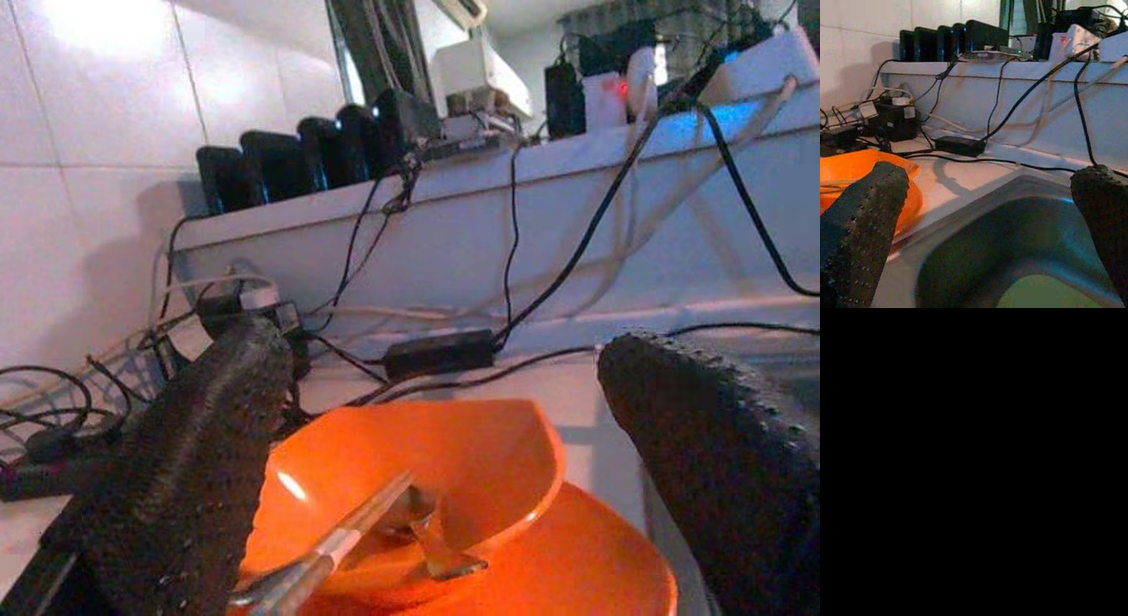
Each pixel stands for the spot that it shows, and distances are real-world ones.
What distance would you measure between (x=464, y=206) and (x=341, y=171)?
214 millimetres

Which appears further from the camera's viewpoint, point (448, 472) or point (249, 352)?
point (448, 472)

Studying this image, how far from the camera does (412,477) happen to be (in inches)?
13.58

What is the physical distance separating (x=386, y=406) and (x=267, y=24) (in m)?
0.973

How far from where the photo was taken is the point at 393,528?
0.296 metres

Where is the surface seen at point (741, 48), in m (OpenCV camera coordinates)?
(0.295, -0.233, 0.452)

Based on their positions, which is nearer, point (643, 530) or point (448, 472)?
point (643, 530)

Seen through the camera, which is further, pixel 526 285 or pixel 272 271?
pixel 272 271

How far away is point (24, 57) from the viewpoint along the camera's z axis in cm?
60.9

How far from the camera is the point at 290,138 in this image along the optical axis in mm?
748

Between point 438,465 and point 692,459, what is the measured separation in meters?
0.282

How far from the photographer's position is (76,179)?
0.656 m

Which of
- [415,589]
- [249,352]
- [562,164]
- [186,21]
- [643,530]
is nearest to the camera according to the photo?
[249,352]

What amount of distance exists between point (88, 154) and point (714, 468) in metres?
0.797

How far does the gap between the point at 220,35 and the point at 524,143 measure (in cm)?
66.6

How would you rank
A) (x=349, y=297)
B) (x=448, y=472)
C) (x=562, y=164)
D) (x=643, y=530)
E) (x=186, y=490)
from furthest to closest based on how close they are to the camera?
1. (x=349, y=297)
2. (x=562, y=164)
3. (x=448, y=472)
4. (x=643, y=530)
5. (x=186, y=490)

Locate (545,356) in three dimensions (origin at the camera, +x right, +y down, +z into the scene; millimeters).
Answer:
(146, 52, 557)

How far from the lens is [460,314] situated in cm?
62.1

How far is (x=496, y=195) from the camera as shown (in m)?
0.567

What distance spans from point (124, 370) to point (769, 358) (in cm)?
74.4

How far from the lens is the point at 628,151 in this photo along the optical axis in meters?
0.502

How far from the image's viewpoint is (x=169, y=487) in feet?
0.198

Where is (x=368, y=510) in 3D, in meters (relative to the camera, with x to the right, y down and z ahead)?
(-0.023, 0.107, 0.272)
